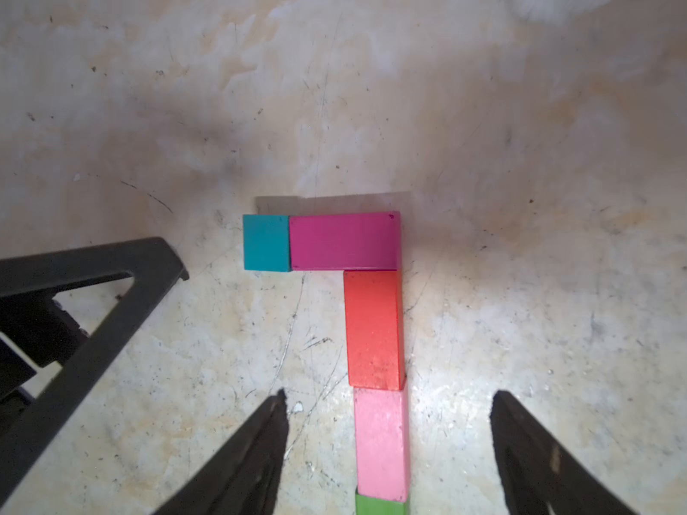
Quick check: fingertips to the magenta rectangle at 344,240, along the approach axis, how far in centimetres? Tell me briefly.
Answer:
Looks like 8.4 centimetres.
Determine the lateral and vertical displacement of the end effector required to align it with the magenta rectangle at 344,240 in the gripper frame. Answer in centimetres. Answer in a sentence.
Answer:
Aligning the claw with the magenta rectangle at 344,240 in the gripper's frame takes 2.3 centimetres left and 2.3 centimetres up.
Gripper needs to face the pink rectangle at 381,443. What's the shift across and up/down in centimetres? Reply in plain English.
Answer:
Needs 0.2 centimetres left and 7.8 centimetres down to point at the pink rectangle at 381,443.
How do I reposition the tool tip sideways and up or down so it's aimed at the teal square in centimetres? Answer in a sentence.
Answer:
That's 7.1 centimetres left and 1.7 centimetres up.
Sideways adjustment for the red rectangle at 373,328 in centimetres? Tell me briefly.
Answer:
Roughly 0.6 centimetres left.
